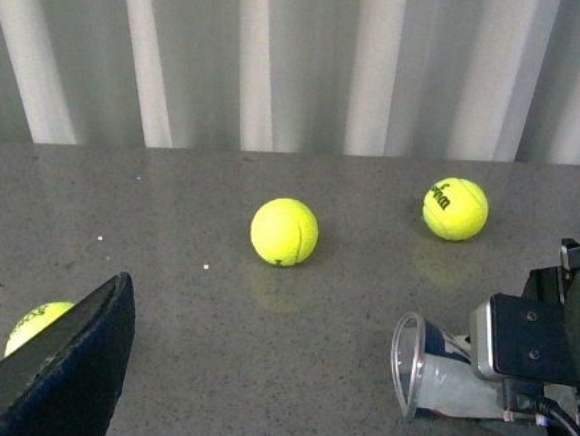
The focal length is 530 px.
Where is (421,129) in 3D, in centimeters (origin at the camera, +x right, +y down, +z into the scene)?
(18.6, -12.6, 74.0)

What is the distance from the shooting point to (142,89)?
68.6cm

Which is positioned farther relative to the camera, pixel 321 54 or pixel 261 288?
pixel 321 54

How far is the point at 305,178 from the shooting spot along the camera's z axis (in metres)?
0.692

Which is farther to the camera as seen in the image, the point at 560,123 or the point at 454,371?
the point at 560,123

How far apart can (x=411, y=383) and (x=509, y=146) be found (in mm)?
513

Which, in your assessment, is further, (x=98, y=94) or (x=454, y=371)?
(x=98, y=94)

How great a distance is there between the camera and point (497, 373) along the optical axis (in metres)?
0.286

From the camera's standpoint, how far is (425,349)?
33.3 cm

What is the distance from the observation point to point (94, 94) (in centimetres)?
73.8

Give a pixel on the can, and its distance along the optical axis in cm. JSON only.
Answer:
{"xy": [436, 371], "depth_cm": 31.9}

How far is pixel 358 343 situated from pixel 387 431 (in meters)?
0.084

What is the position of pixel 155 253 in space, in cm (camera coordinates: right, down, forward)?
(-13.9, 3.7, 55.4)

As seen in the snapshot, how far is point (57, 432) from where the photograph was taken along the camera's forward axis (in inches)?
3.02

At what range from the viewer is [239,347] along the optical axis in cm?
45.5

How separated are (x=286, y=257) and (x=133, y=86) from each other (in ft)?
1.161

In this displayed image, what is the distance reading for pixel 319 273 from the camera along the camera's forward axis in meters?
0.536

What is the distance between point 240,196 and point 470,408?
1.306 ft
